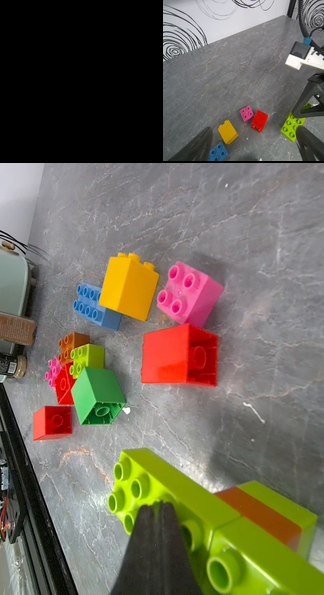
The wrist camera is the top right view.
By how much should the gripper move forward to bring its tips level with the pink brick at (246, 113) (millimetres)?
Something like 130 mm.
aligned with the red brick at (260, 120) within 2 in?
No
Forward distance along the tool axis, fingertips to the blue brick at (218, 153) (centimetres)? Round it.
5 cm in the pointing direction.
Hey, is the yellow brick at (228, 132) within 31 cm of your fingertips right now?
Yes
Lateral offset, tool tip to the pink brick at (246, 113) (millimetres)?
20 mm left to line up with the pink brick at (246, 113).
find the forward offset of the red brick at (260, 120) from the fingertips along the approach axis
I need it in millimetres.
The red brick at (260, 120): 105 mm.
